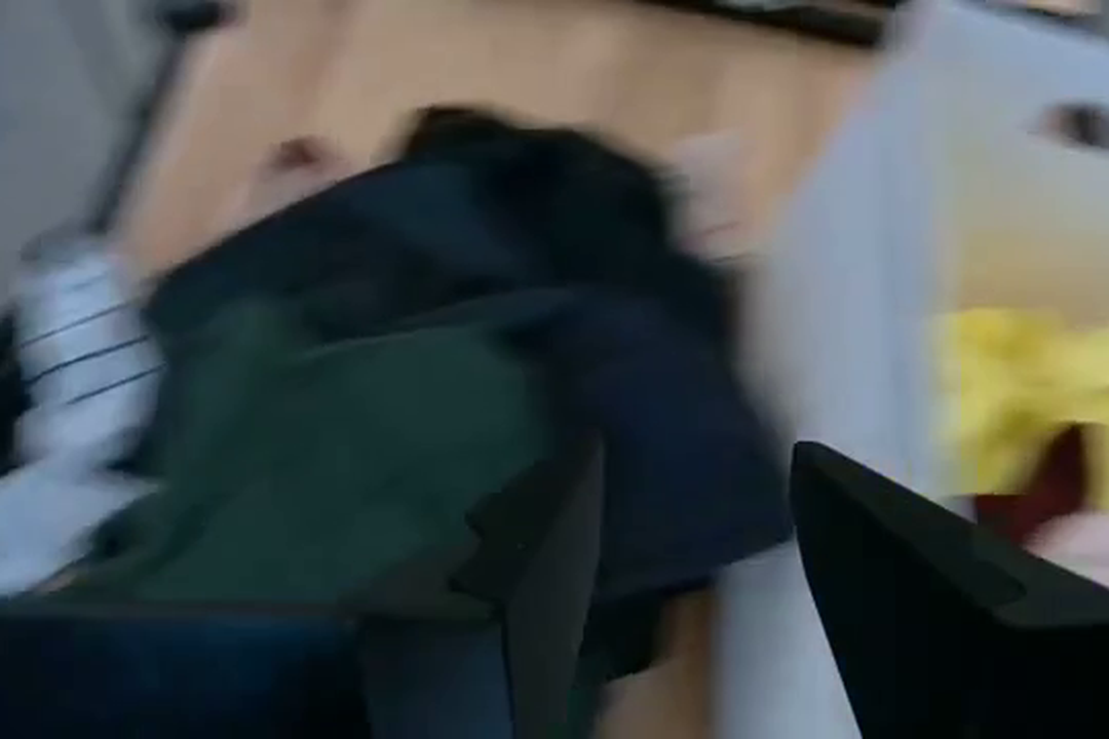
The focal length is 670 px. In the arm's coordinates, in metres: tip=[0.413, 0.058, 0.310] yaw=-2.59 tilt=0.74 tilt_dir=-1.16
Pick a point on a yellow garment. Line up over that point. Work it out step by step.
Yellow garment: at (1040, 376)
Spot straight below the gripper: (606, 567)
Error right in the image ≈ 0.263 m
Error up in the image ≈ 0.118 m
Image right, in the arm's axes = (cos(yaw), sin(yaw)) = (cos(-2.59), sin(-2.59)) = (-0.852, -0.524)
Image up, in the arm's axes = (-sin(yaw), cos(yaw)) = (0.524, -0.852)
Move = error right × image right + error up × image up = 0.263 × (-0.852, -0.524) + 0.118 × (0.524, -0.852) = (-0.162, -0.238) m
Goal = tip + move = (0.413, 0.058) + (-0.162, -0.238) = (0.251, -0.180) m
Distance to move = √((-0.162)² + (-0.238)²) = 0.288 m
Lined up before moving (within 0.02 m)? 0.288 ≥ 0.02, so no
